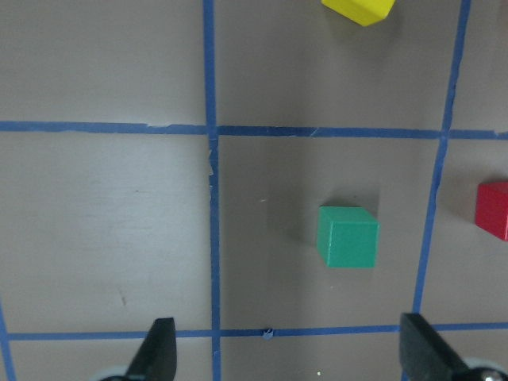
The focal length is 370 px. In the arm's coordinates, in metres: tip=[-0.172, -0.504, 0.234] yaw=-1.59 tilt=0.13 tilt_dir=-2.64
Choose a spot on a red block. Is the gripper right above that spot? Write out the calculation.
Red block: pixel (493, 194)
Going straight down, the gripper lands at: (254, 196)
Gap right in the picture ≈ 0.251 m
Gap up in the picture ≈ -0.002 m
Picture right, in the arm's axes = (cos(yaw), sin(yaw)) = (cos(-1.59), sin(-1.59)) = (-0.019, -1.000)
Picture up, in the arm's axes = (-sin(yaw), cos(yaw)) = (1.000, -0.019)
Move = gap right * picture right + gap up * picture up = 0.251 * (-0.019, -1.000) + (-0.002) * (1.000, -0.019) = (-0.007, -0.251) m
Goal = tip + move = (-0.172, -0.504) + (-0.007, -0.251) = (-0.179, -0.755) m
Length of the move = sqrt((-0.007)^2 + (-0.251)^2) = 0.251 m
Lined up (within 0.02 m)? 0.251 >= 0.02, so no
